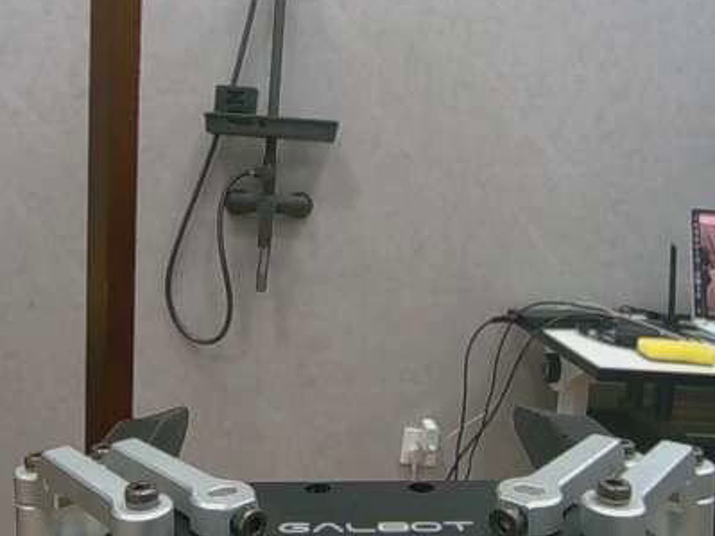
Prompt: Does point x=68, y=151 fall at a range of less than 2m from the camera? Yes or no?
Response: yes

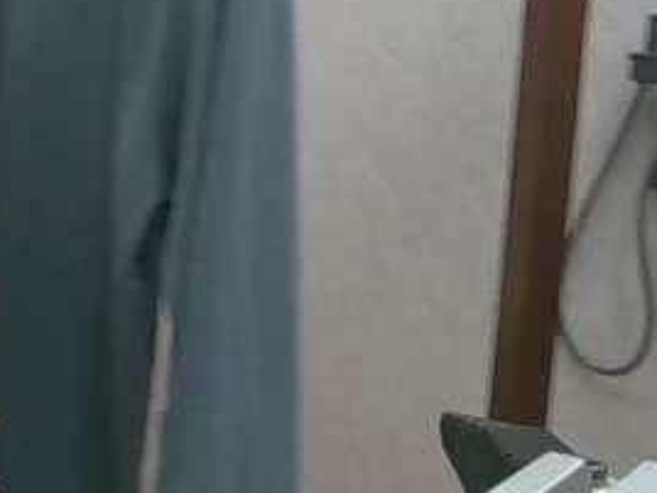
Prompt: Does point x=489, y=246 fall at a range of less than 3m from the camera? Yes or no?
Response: yes

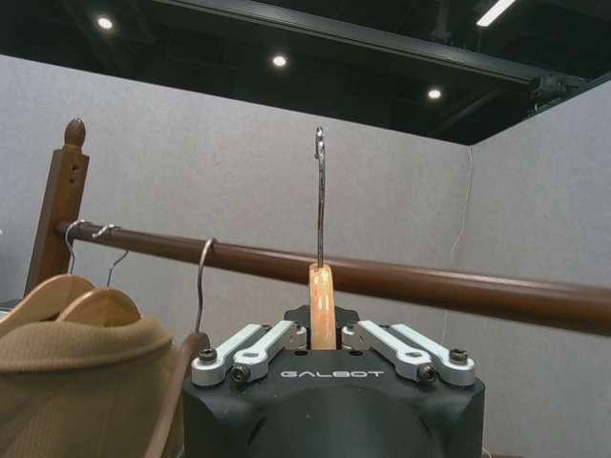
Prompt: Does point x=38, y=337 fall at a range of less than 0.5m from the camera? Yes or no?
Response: yes

